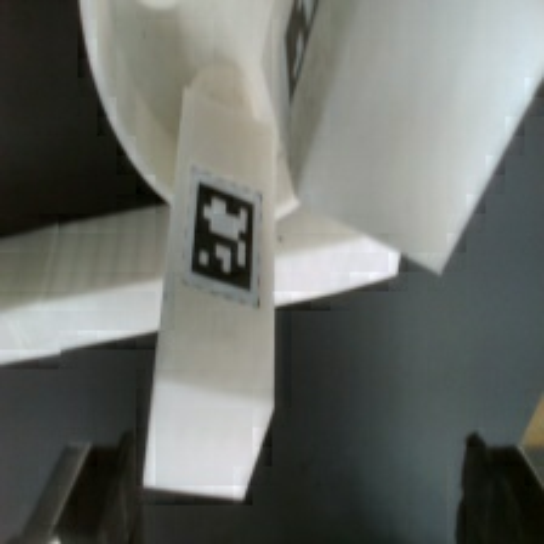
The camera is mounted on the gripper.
<question>Compare the spot at pixel (95, 105) with the spot at pixel (234, 491): which one is closer to the camera?</question>
<answer>the spot at pixel (234, 491)</answer>
<question>Compare the spot at pixel (418, 479) with the spot at pixel (343, 95): which one is closer to the camera?</question>
<answer>the spot at pixel (343, 95)</answer>
<question>Compare the spot at pixel (528, 195) with the spot at pixel (404, 105): which one is closer to the camera?</question>
<answer>the spot at pixel (404, 105)</answer>
<question>Range to the spot at pixel (401, 241)?</question>
<answer>79 millimetres</answer>
<question>What is the Euclidean distance between the spot at pixel (401, 241) and the spot at pixel (95, 105)?</question>
<answer>147 millimetres</answer>
<question>Compute the norm of the vector from the spot at pixel (418, 479) to the spot at pixel (404, 105).</question>
<answer>340 millimetres</answer>
